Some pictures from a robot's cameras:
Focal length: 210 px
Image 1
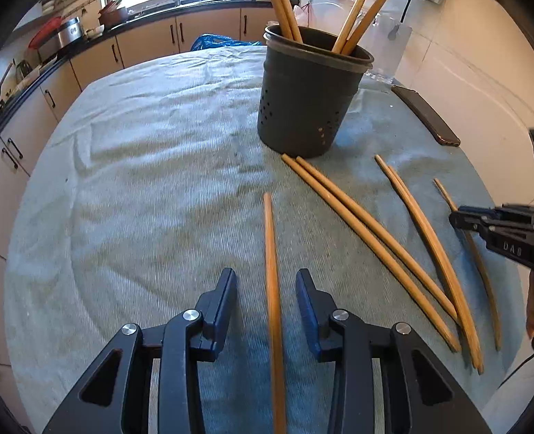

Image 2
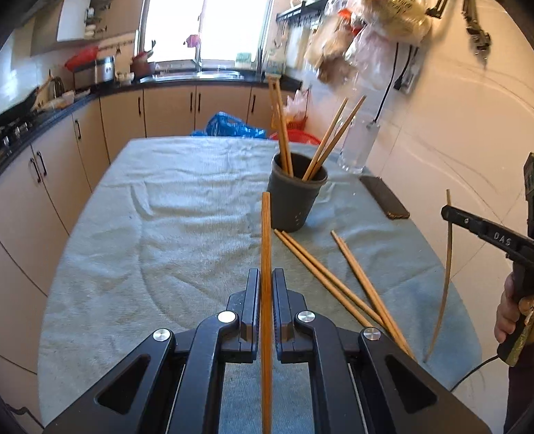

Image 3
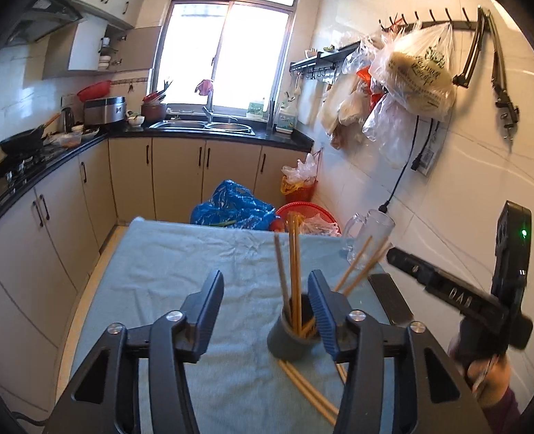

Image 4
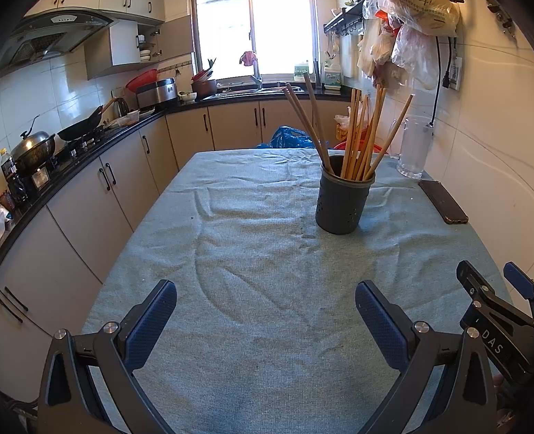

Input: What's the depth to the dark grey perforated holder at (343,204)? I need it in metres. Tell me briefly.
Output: Depth: 0.285 meters.
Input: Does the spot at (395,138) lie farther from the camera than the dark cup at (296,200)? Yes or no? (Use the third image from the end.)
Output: Yes
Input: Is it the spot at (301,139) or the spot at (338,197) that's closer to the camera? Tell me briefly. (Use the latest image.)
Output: The spot at (338,197), I think.
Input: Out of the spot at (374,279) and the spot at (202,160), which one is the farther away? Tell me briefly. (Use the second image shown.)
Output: The spot at (202,160) lies farther out.
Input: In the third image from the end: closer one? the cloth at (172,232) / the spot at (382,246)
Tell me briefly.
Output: That's the cloth at (172,232).
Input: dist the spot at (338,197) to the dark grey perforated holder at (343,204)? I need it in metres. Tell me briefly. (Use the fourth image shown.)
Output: Close to 0.014 meters.
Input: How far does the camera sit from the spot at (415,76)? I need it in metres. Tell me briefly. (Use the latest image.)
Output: The depth is 0.459 meters.
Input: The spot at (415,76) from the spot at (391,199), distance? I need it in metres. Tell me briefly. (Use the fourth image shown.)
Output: Around 0.502 meters, point to point.
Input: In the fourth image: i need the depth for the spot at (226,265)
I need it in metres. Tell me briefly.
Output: I'd estimate 0.282 meters.
